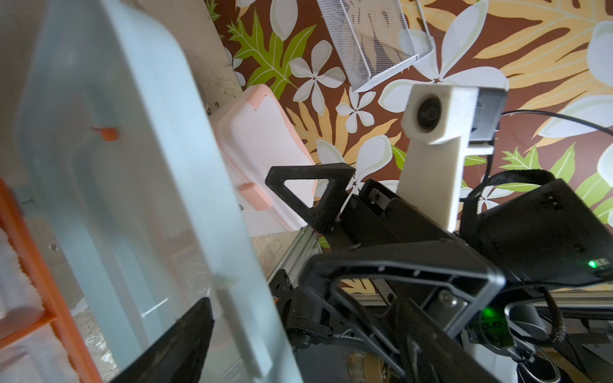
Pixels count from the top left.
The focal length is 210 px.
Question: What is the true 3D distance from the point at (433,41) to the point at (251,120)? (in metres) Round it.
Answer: 0.39 m.

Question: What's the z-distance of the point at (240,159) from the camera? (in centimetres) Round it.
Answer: 29 cm.

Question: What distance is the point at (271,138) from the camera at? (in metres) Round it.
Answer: 0.34 m.

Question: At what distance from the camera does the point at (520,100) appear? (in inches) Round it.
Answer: 16 in.

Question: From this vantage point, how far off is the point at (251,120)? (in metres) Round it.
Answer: 0.31 m.

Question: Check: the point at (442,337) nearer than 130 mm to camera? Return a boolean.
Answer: True

